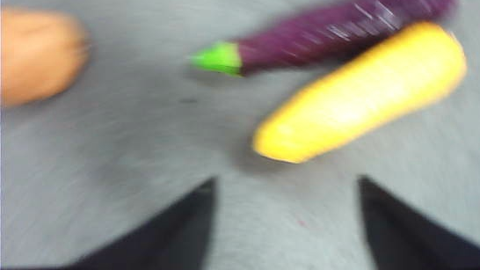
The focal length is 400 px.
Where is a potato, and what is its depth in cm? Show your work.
Pixel: (35, 54)
Opposite edges: (44, 10), (44, 98)
Size in the image = 98 - 10 = 88 px
Physical size ~ 5.6 cm
Depth = focal length * physical size / size in the image = 400 * 5.6 / 88 = 25.5 cm
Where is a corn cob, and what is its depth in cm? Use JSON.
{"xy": [365, 96], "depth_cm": 23.7}
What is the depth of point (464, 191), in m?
0.25
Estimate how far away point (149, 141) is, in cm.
27.2
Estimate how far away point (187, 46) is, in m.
0.29
